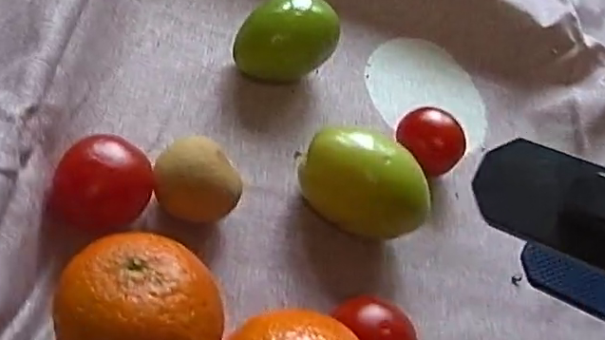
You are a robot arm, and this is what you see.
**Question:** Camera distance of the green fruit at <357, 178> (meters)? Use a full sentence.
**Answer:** The distance between the lens and the green fruit at <357, 178> is 0.183 meters.

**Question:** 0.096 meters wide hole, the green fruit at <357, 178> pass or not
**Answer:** Yes.

